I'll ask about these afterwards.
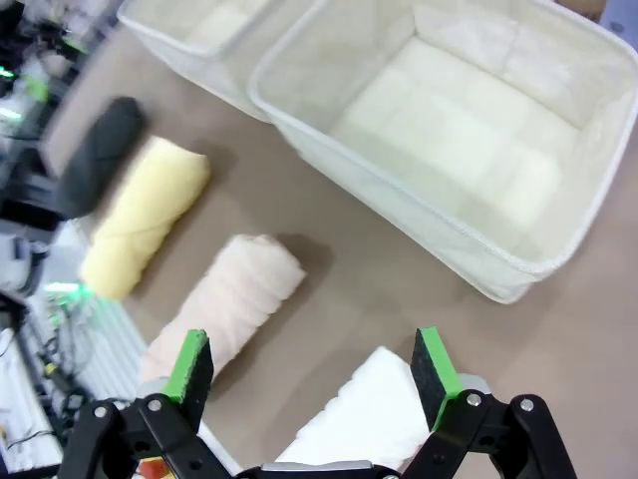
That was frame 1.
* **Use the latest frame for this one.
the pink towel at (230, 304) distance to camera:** 32.0 centimeters.
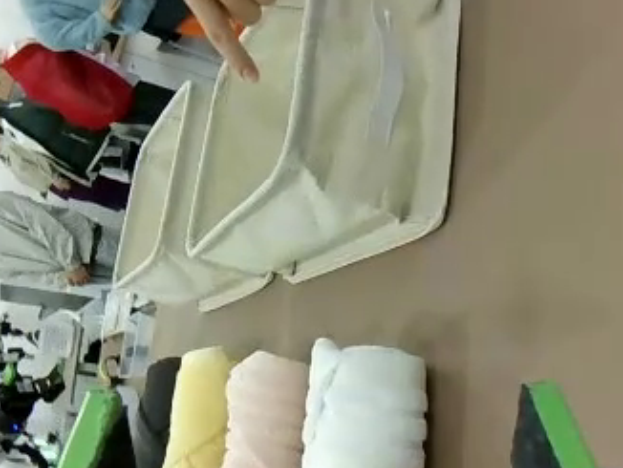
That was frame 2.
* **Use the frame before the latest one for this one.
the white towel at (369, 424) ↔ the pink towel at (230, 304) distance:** 16.0 centimeters.
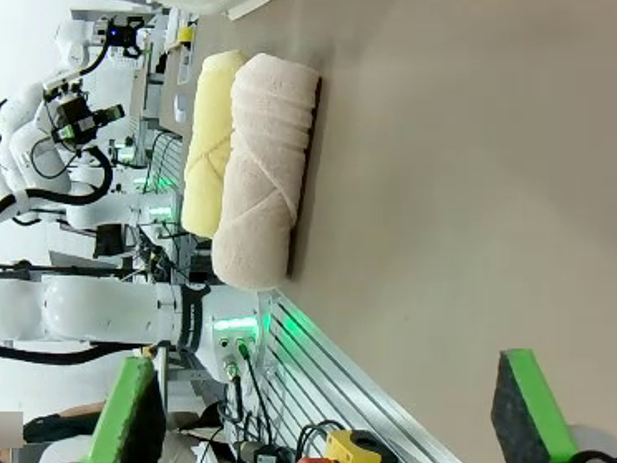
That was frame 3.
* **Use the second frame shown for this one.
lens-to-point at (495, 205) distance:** 44.5 centimeters.
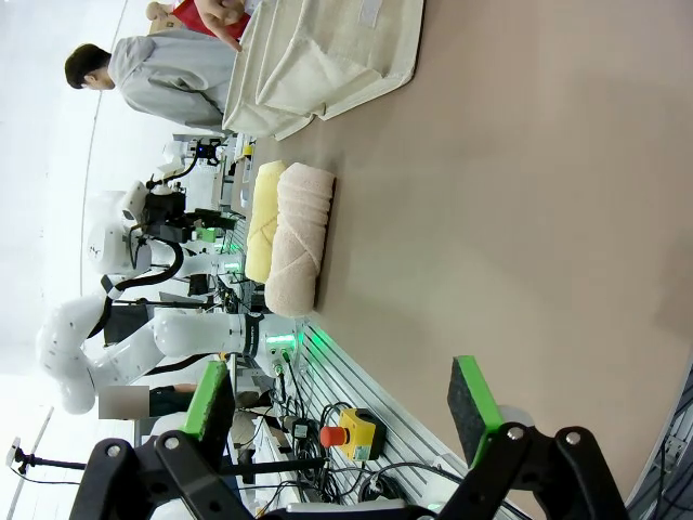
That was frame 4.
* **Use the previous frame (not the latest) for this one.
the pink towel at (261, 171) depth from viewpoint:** 53.9 centimeters.
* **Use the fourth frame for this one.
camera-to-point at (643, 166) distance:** 16.5 centimeters.
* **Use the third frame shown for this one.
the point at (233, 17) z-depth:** 88.0 centimeters.
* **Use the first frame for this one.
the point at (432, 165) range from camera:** 34.2 centimeters.
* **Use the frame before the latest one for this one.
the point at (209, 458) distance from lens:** 131.8 centimeters.
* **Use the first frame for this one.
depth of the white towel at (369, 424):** 24.8 centimeters.
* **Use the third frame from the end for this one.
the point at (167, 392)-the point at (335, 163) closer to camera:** The point at (335, 163).
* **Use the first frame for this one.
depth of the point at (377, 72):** 37.5 centimeters.
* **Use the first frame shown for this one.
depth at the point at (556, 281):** 28.1 centimeters.
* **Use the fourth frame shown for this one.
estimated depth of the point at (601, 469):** 7.6 centimeters.
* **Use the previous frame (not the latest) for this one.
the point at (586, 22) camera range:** 25.3 centimeters.
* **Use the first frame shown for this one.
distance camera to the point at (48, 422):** 67.5 centimeters.
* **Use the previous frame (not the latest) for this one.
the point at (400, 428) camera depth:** 65.3 centimeters.
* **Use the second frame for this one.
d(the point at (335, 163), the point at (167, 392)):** 53.8 centimeters.
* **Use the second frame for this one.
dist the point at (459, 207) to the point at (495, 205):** 4.1 centimeters.
